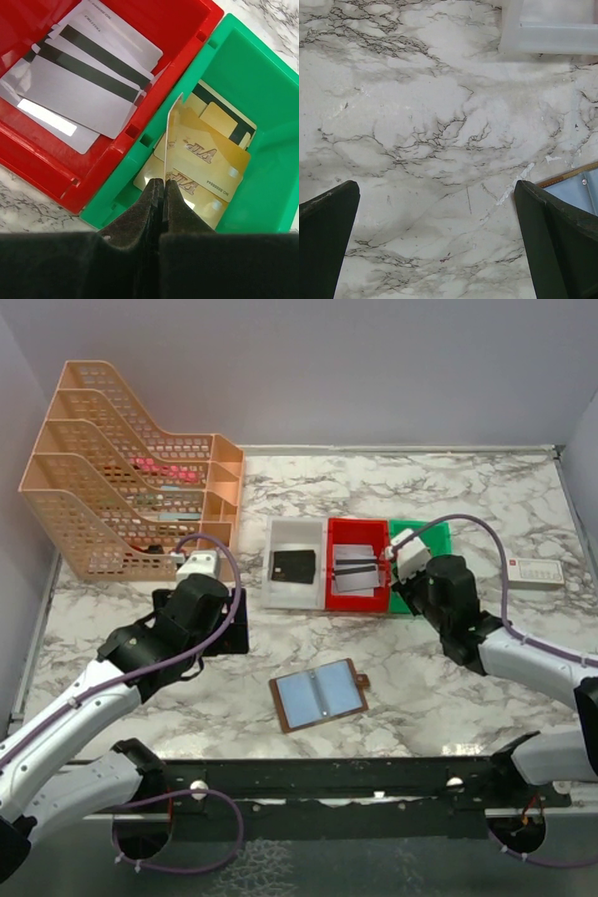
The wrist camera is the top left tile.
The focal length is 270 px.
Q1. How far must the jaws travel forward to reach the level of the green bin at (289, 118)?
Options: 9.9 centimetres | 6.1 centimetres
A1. 9.9 centimetres

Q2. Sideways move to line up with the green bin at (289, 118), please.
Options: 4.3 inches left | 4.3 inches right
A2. 4.3 inches right

